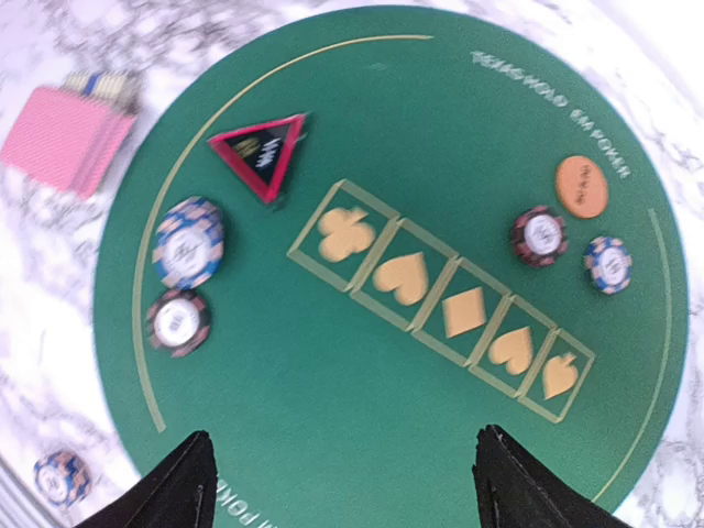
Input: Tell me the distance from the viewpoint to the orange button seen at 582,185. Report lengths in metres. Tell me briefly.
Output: About 0.247 meters.
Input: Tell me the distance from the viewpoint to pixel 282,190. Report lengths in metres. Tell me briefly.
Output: About 0.233 meters.
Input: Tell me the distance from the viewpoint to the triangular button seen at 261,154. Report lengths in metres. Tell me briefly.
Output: About 0.226 meters.
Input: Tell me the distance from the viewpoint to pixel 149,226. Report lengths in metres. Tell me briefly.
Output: About 0.227 meters.
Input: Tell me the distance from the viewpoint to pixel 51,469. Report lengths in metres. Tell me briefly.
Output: About 0.183 meters.
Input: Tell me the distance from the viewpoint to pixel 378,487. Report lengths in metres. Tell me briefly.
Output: About 0.215 meters.
